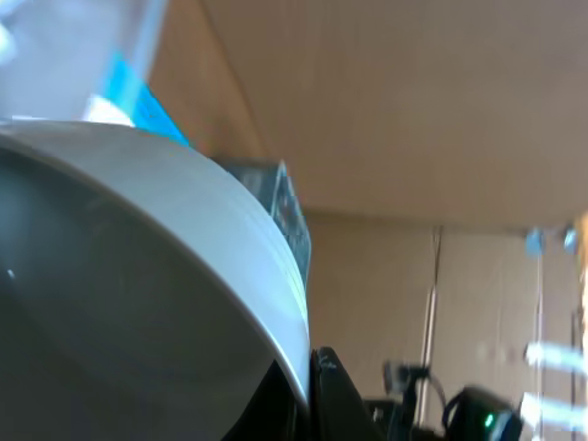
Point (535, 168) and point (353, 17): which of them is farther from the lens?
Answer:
point (535, 168)
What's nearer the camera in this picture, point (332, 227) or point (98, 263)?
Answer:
point (98, 263)
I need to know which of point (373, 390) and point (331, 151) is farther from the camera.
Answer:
point (373, 390)
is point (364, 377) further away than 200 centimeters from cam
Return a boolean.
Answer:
false
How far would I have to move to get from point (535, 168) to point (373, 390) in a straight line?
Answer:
roughly 69.1 centimeters
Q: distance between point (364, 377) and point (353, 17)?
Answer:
roughly 90.8 centimeters
